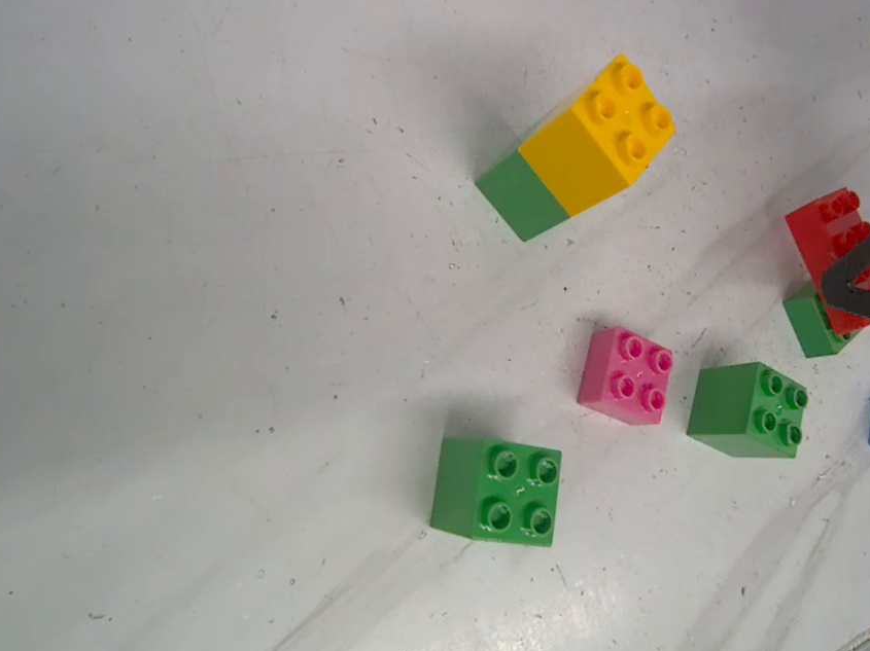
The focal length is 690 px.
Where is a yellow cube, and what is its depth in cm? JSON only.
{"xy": [603, 137], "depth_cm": 22.6}
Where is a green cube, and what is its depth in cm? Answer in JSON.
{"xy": [493, 476], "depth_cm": 23.0}
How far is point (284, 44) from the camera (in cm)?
25.4
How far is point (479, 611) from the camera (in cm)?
26.4
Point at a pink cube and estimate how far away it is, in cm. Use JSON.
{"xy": [624, 386], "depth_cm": 28.7}
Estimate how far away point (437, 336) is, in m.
0.27
